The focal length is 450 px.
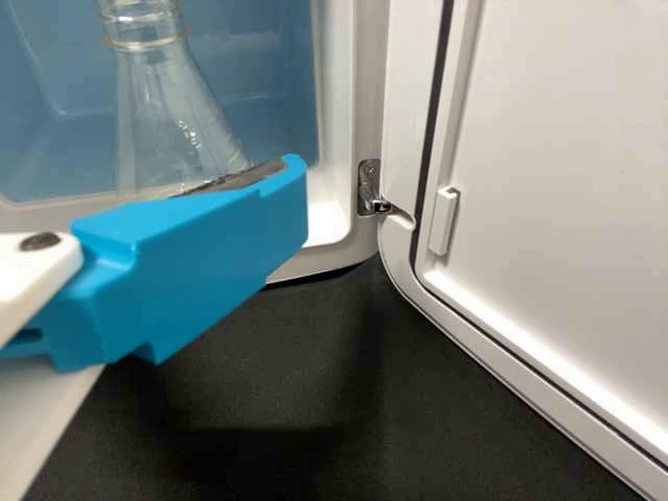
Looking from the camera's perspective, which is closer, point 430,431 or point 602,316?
point 602,316

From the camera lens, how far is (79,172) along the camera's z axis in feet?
1.08

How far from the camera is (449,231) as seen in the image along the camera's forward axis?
0.21m

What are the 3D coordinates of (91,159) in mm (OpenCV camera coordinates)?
(-179, -69, 344)

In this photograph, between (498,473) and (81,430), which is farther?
(81,430)

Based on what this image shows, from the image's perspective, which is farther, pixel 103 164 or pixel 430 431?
pixel 103 164

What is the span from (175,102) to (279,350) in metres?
0.14

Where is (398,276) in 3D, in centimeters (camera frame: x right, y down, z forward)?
(3.8, 1.4, 25.0)

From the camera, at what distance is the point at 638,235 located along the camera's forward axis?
0.14 metres

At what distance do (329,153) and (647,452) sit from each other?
21.6cm

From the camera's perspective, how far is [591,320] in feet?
0.55

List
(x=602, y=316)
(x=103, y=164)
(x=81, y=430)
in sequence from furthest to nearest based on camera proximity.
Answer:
(x=103, y=164) > (x=81, y=430) > (x=602, y=316)

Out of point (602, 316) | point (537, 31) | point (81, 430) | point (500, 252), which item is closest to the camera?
point (537, 31)

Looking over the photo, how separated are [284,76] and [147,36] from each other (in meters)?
0.22

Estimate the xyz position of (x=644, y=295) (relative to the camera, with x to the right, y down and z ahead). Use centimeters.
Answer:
(10.1, 1.4, 14.8)

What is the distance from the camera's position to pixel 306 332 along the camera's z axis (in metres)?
0.25

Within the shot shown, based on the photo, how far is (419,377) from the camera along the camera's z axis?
0.23 metres

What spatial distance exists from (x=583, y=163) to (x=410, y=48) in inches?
3.08

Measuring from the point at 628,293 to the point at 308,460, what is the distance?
0.459 ft

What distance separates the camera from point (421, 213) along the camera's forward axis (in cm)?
21.2

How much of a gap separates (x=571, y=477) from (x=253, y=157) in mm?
272

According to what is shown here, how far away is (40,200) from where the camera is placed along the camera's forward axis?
30.1 centimetres

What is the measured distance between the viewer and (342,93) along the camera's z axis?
0.743ft
